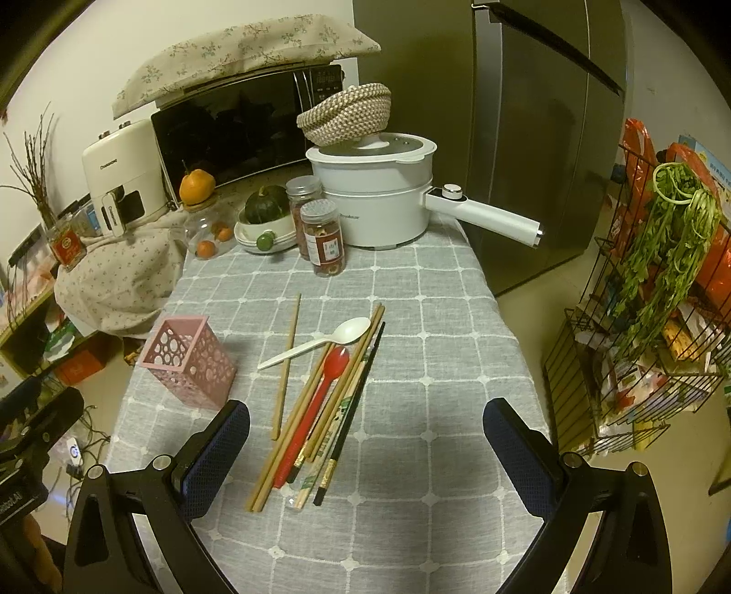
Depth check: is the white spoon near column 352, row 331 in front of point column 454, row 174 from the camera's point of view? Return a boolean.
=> true
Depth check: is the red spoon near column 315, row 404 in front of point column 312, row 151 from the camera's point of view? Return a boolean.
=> true
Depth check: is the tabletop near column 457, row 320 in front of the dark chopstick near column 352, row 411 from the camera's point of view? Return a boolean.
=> false
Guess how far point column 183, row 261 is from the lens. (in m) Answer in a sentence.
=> The z-distance from the camera to point column 183, row 261 is 0.587 m.
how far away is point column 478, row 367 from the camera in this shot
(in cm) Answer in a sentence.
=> The depth of point column 478, row 367 is 32.4 cm.
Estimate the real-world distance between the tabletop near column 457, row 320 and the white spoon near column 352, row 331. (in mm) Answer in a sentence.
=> The direct distance between the tabletop near column 457, row 320 and the white spoon near column 352, row 331 works out to 146 mm.
